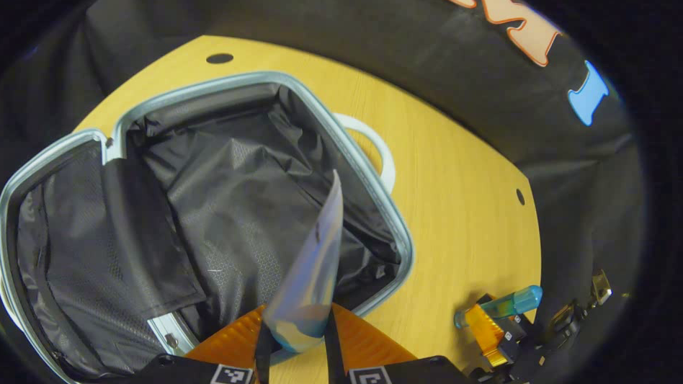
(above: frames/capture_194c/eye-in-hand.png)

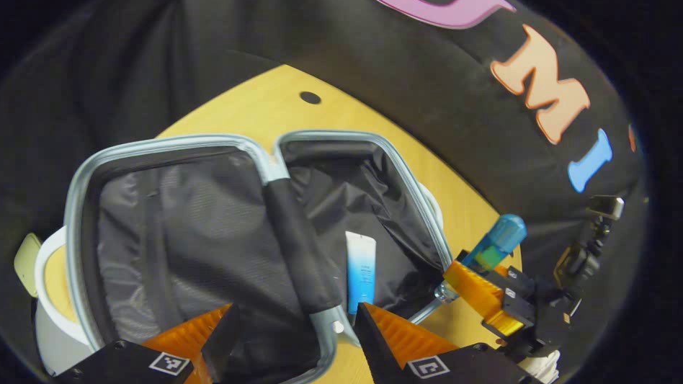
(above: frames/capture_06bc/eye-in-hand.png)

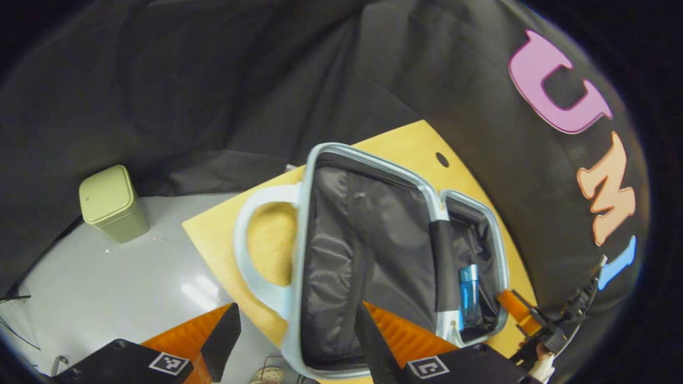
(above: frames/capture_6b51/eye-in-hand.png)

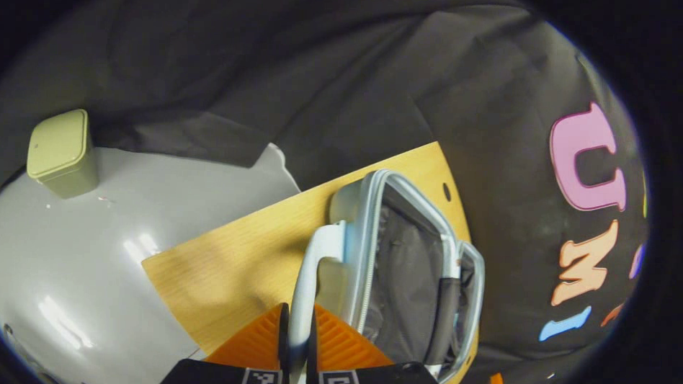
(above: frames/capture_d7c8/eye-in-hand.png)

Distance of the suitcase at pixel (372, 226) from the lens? Maybe 17.0 cm.
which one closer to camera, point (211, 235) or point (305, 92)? Point (211, 235) is in front.
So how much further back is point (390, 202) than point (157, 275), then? Point (390, 202) sits 13.7 cm further back.
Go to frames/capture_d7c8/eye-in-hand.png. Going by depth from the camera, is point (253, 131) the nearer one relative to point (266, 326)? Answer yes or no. no
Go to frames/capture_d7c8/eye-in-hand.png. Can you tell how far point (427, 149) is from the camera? 59.1 cm or so.
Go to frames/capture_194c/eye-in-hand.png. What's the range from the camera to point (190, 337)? 9.9 cm.
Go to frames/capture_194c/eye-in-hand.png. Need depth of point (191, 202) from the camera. I'd say 19.7 cm.
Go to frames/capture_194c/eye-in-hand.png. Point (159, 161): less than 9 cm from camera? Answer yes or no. no
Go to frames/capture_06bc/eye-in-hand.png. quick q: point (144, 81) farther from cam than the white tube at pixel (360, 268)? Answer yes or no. yes
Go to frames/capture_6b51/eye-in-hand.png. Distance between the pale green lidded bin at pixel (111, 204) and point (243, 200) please roughly 59.9 cm
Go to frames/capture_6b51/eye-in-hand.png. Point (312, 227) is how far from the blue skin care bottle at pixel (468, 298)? That's roughly 35.7 cm.
